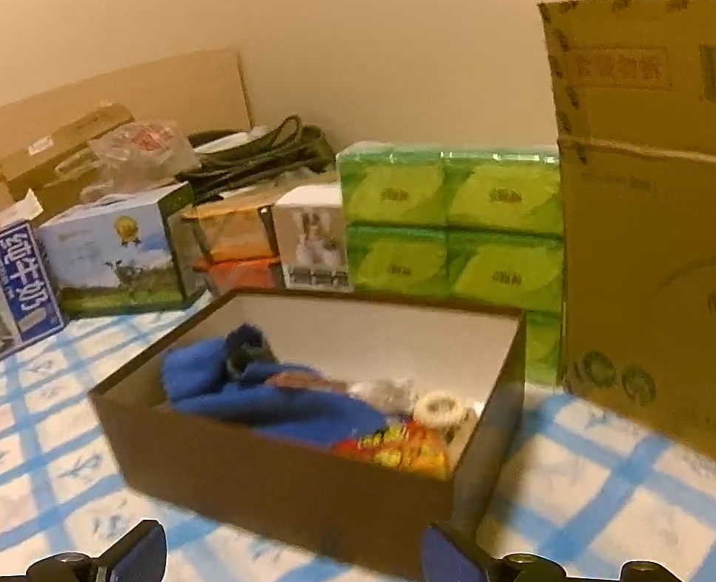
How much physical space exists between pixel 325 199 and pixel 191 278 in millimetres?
348

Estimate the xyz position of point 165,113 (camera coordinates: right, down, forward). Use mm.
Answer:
(-628, -629, 1750)

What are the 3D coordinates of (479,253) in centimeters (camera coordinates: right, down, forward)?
(13.1, -4.3, 59.1)

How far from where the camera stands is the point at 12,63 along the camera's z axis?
1430mm

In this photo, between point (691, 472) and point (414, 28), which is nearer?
point (691, 472)

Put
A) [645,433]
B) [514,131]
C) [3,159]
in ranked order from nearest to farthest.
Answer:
[645,433], [514,131], [3,159]

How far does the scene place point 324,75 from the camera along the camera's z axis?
1566 mm

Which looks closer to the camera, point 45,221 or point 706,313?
point 706,313

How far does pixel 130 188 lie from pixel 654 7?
1.251 meters

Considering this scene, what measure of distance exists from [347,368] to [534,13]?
0.848 meters

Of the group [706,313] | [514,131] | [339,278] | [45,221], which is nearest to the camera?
[706,313]

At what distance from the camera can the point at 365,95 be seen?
1.472 m

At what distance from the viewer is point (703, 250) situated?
1.286 feet

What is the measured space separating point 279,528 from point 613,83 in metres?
0.460

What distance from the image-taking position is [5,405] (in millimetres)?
696

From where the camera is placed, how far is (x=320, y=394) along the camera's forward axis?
20.08 inches

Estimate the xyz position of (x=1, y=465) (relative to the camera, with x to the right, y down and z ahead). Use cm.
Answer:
(-43.8, 20.0, 55.6)

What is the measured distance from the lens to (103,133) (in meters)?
1.436

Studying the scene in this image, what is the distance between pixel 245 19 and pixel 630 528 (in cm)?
187.7

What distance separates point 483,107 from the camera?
3.910 ft

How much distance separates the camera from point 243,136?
5.325 ft

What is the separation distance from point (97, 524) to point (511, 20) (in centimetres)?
114.9

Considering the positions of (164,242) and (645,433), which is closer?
(645,433)
